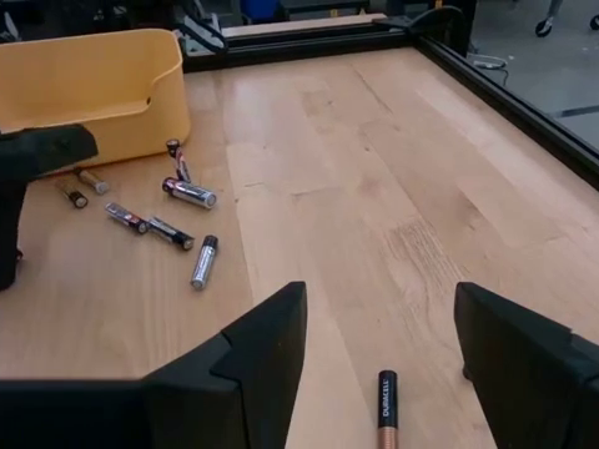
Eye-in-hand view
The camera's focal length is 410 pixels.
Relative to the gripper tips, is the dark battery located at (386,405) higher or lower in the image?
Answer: Lower
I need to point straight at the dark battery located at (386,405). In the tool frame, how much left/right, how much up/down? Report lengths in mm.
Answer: Right by 10 mm, down by 104 mm
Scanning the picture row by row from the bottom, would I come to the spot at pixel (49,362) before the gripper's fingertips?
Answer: Yes
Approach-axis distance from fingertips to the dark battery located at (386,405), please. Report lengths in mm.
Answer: Roughly 67 mm
